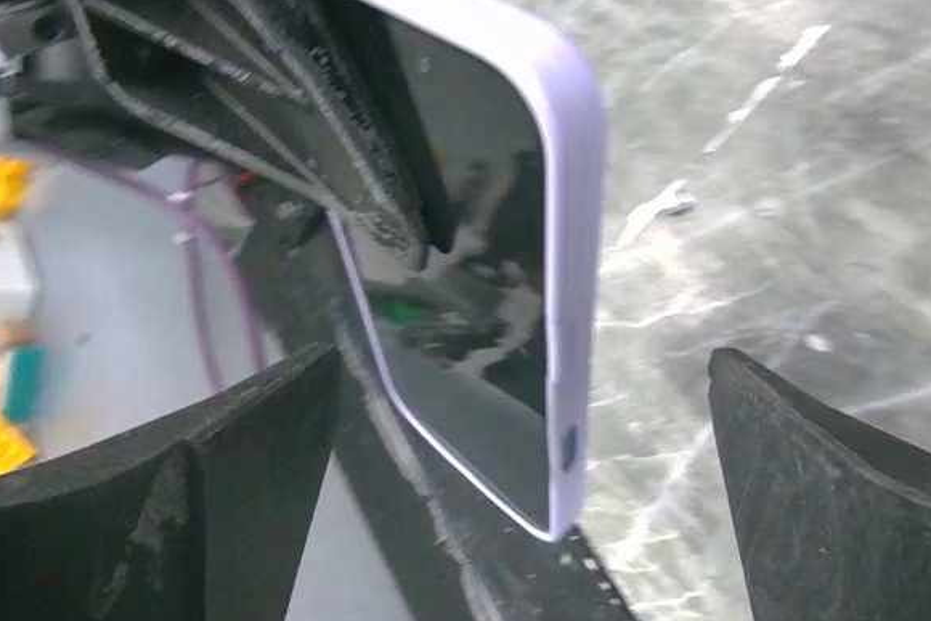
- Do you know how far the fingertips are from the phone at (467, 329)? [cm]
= 1.3
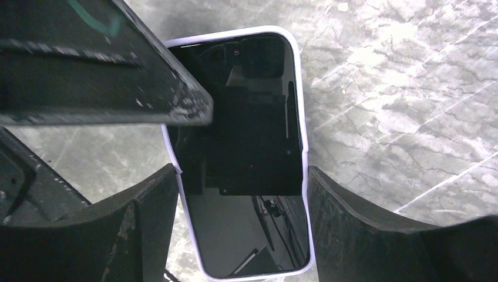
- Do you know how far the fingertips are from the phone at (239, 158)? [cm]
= 1.1
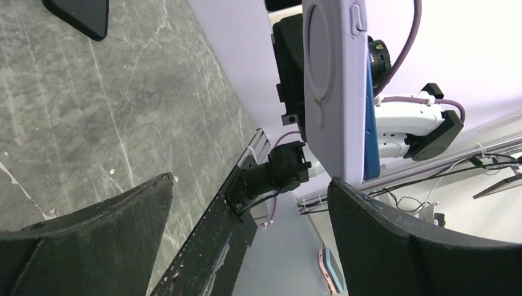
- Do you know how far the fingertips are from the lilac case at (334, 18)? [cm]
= 9.0
